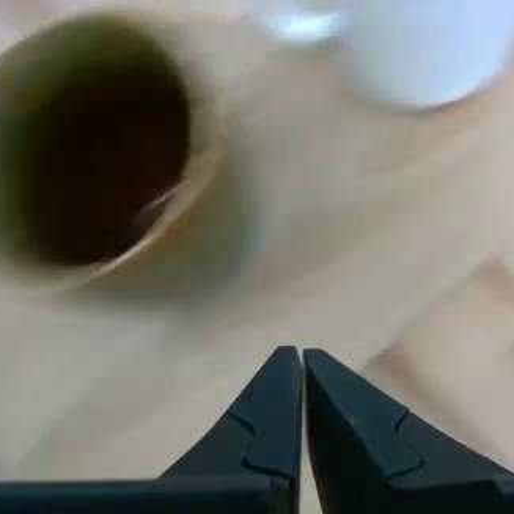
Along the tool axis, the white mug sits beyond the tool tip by 13 cm.
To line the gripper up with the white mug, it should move 6 cm to the right and 7 cm up.
